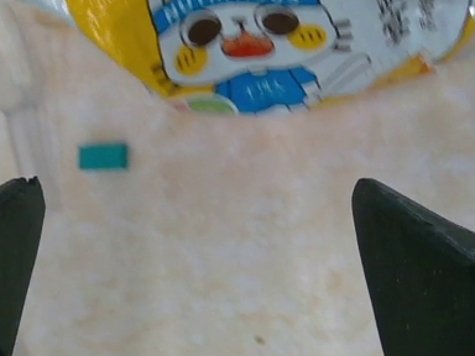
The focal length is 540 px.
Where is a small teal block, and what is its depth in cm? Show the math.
Location: (103, 156)
Opposite edges: (79, 156), (128, 156)
Size in the image = 128 - 79 = 49 px
Actual size ≈ 5.1 cm
Distance = focal length × actual size / size in the image = 540 × 5.1 / 49 = 56.2 cm
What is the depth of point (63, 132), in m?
0.564
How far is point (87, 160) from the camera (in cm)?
53.6
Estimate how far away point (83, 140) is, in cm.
55.6
